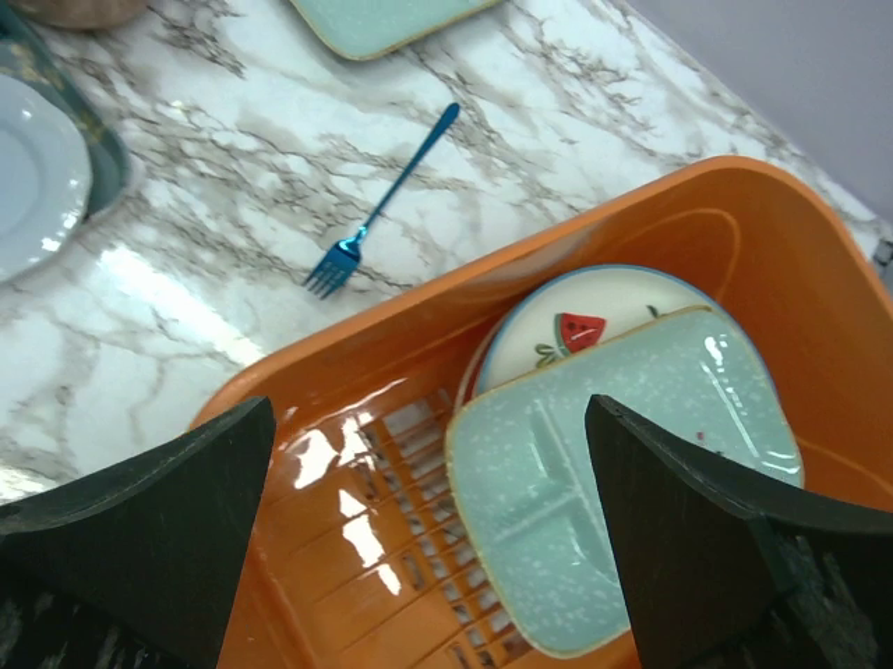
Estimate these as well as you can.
Q: In this wrist-cam shot, is the glazed mint rectangular dish at column 360, row 28 on the left or the right side of the fingers?
A: left
Q: Tell me whether the orange plastic bin at column 360, row 577 is left or right of the end effector.
A: left
